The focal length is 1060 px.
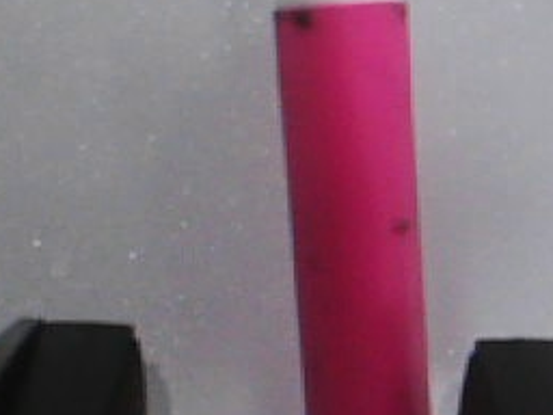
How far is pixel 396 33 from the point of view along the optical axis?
11.8 centimetres

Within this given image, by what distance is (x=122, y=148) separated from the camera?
13.2 centimetres

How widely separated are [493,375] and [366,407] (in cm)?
2.1

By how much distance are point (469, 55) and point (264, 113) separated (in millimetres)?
27

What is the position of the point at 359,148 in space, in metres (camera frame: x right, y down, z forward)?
(0.009, -0.007, 0.117)

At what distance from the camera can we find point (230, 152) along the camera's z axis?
0.437 feet

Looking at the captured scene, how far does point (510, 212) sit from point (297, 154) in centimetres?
3.3

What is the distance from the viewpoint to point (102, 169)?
0.13 meters

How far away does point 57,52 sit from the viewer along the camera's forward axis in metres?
0.13

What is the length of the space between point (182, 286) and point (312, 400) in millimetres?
22

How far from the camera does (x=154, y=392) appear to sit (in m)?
0.14

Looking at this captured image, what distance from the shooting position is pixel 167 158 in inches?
5.23

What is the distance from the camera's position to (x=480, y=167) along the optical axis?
5.34 inches

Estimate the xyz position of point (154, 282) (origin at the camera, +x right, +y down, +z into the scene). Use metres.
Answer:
(-0.015, 0.009, 0.135)

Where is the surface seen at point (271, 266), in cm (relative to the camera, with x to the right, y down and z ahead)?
(-0.1, 0.8, 13.6)

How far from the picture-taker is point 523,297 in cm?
13.9
